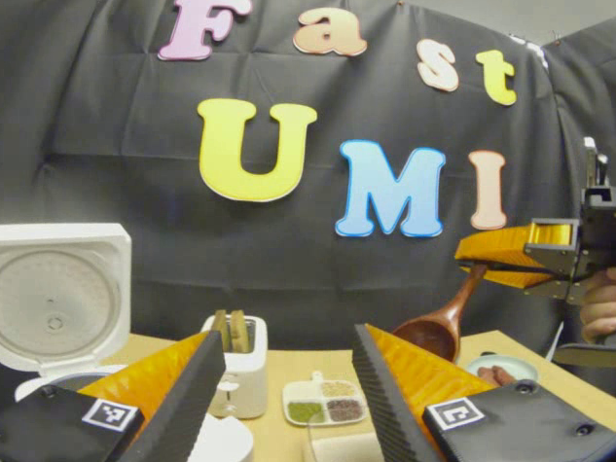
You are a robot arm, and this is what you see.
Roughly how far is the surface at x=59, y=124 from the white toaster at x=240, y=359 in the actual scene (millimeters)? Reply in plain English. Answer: Looks like 1015 mm.
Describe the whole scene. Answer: A wooden table holds a white appliance at the left, a white toaster-like item with tan pieces sticking out, a sectioned tray of small grains or beans, and a plate with reddish-brown food. A second gripper with orange fingers, at the right, is by the handle of a wooden ladle. Behind the table is a black cloth with colorful letters spelling "Fast UMI".
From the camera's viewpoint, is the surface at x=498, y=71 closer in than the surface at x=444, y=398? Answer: no
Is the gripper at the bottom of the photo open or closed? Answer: It is open.
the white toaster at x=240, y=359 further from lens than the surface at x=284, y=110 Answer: no
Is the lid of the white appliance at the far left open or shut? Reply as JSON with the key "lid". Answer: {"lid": "open"}
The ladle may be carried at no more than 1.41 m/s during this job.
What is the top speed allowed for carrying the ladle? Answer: 1.41 m/s
